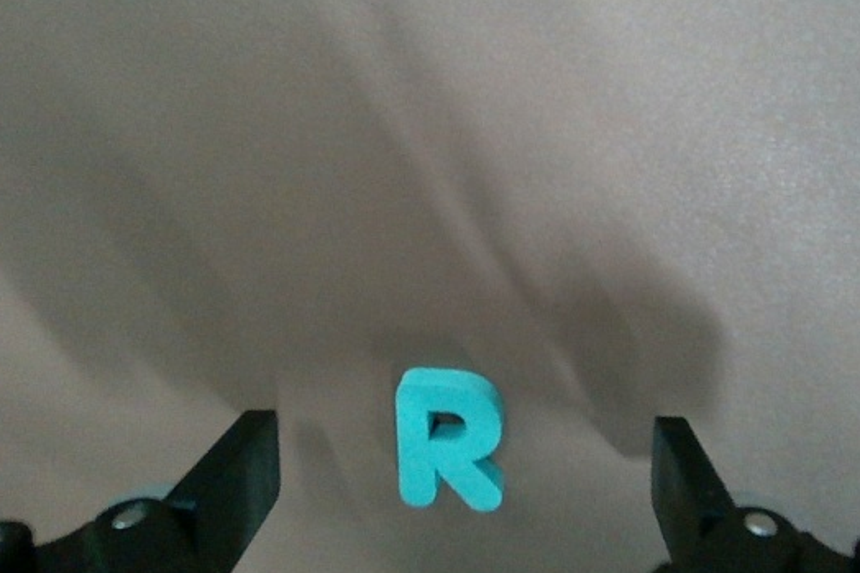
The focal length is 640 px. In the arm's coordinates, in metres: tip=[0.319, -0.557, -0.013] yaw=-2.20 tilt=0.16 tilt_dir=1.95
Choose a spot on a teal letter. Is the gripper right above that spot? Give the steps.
Teal letter: pixel (439, 450)
Where the gripper would land: (467, 447)
Gap right in the picture ≈ -0.004 m
Gap up in the picture ≈ 0.009 m
Picture right, in the arm's axes = (cos(yaw), sin(yaw)) = (cos(-2.20), sin(-2.20)) = (-0.589, -0.808)
Picture up, in the arm's axes = (-sin(yaw), cos(yaw)) = (0.808, -0.589)
Move = gap right · picture right + gap up · picture up = -0.004 · (-0.589, -0.808) + 0.009 · (0.808, -0.589) = (0.010, -0.002) m
Target = tip + move = (0.319, -0.557) + (0.010, -0.002) = (0.329, -0.559) m
Length of the move = √(0.010² + (-0.002)²) = 0.010 m
Lined up (within 0.02 m)? 0.010 < 0.02, so yes
